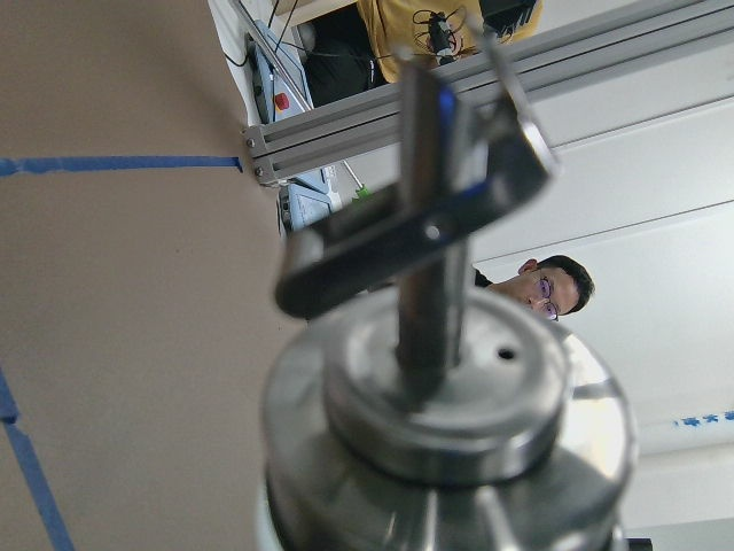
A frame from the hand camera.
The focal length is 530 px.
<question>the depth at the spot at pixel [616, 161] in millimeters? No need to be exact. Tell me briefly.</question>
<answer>That's 2315 mm.</answer>
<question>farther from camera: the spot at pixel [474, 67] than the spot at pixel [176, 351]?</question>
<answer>Yep.</answer>
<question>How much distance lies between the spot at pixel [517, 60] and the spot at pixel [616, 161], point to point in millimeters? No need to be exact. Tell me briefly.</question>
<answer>Somewhere around 2041 mm.</answer>
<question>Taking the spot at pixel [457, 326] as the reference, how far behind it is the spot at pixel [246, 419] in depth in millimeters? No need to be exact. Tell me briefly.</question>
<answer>That's about 345 mm.</answer>
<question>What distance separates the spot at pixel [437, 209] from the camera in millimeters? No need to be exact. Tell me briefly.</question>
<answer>The spot at pixel [437, 209] sits about 112 mm away.</answer>
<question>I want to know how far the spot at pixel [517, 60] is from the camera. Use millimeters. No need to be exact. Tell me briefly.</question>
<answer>The depth is 523 mm.</answer>
